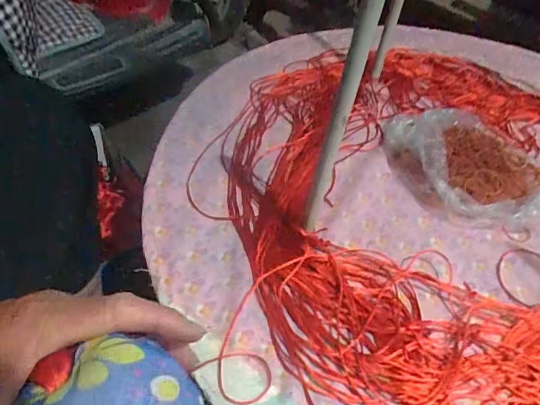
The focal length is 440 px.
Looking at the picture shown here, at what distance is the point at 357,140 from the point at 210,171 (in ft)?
0.68

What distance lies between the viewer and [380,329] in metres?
0.42

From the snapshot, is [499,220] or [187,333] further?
[499,220]

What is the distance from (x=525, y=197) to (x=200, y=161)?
0.41 m

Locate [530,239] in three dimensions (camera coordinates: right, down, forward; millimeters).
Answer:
(304, 43, 504)

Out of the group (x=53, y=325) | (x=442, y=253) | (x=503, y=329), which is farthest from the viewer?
(x=442, y=253)

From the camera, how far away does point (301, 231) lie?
46.9 centimetres

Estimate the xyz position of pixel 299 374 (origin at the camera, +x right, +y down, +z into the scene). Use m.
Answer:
(0.026, 0.153, 0.392)

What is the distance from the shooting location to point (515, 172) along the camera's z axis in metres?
0.55

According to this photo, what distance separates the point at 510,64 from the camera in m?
0.73

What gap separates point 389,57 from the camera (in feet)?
2.31

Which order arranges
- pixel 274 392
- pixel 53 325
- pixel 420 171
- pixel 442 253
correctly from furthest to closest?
pixel 420 171, pixel 442 253, pixel 274 392, pixel 53 325

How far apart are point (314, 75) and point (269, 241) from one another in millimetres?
332

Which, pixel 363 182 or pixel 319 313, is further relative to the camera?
pixel 363 182

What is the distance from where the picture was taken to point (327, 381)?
0.39 metres

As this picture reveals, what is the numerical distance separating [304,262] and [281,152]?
18.3 cm

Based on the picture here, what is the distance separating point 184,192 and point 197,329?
0.31m

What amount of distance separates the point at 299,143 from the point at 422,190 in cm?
17.0

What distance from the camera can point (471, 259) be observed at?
19.01 inches

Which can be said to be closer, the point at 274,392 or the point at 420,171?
the point at 274,392

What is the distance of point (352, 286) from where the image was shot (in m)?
0.45

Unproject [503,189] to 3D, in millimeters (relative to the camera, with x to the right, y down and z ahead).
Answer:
(287, -16, 533)

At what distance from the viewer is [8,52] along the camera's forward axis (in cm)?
70.5
